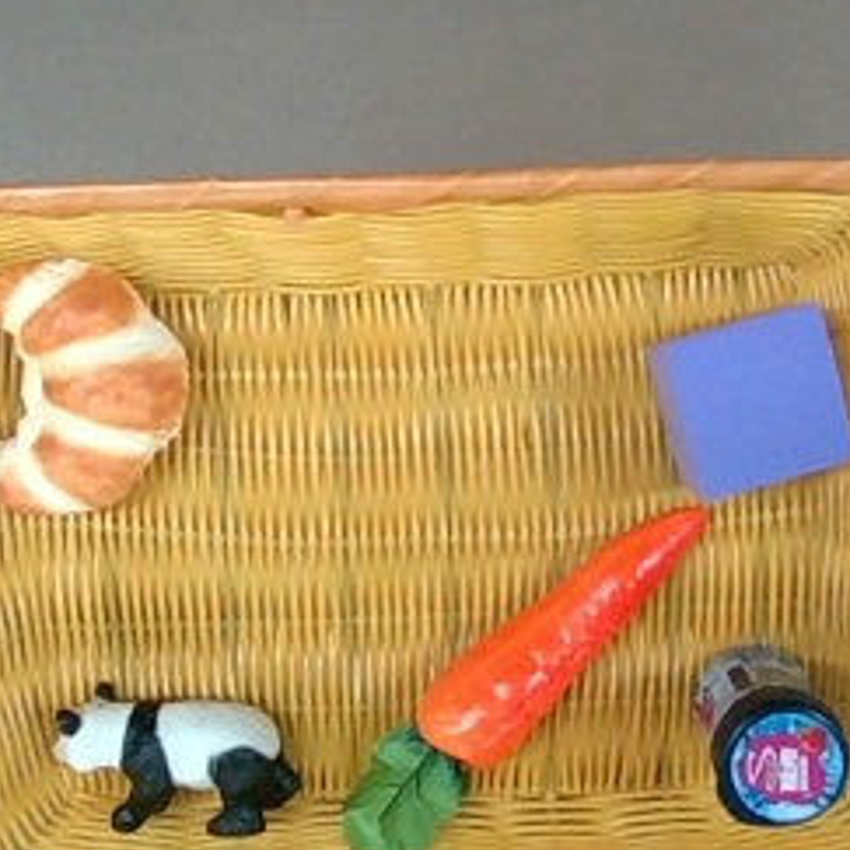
Q: How wide does the hand have to open to take the purple cube at (750,400)? [cm]
A: 6.4cm
Q: How far is it from the purple cube at (750,400) over to the basket at (425,428)? [cm]
A: 14.0cm
Q: Camera-to-basket at (425,428) range? [cm]
A: 56.1cm
